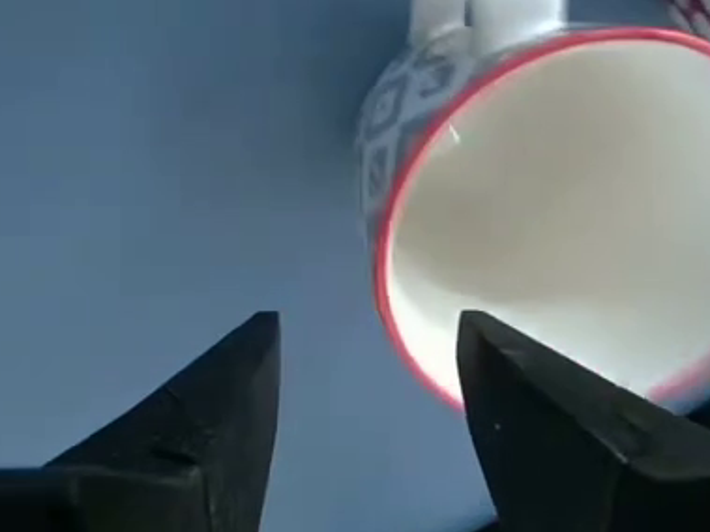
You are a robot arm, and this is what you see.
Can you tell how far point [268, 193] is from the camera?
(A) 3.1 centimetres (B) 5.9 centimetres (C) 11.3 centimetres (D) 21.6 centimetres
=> D
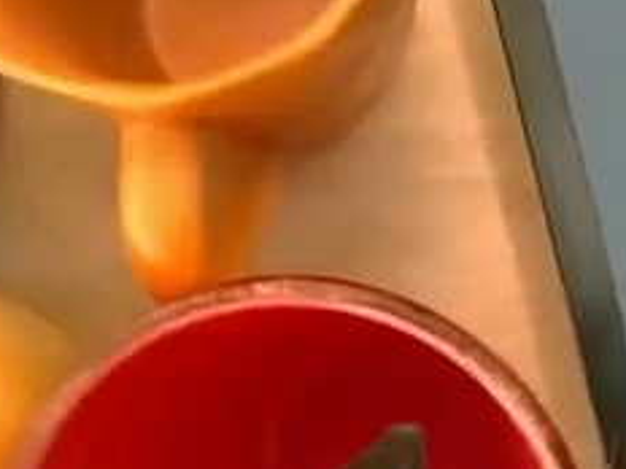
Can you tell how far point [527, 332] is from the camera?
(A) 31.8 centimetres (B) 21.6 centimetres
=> B
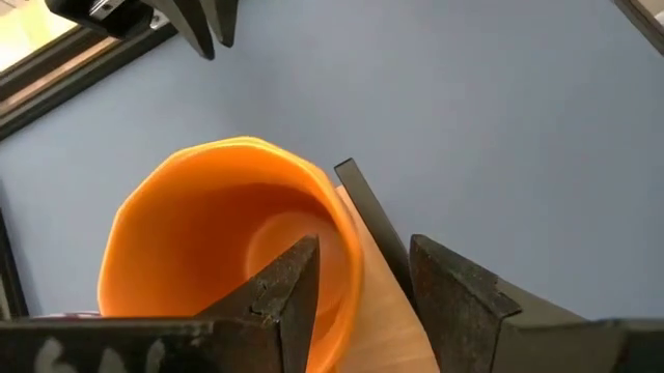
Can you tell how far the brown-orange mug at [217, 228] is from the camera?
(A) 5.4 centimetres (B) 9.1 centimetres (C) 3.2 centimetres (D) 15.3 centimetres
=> D
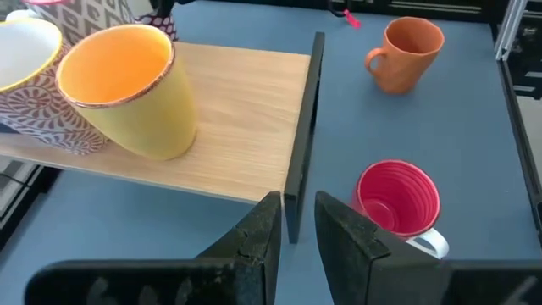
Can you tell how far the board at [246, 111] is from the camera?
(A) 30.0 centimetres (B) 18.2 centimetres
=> A
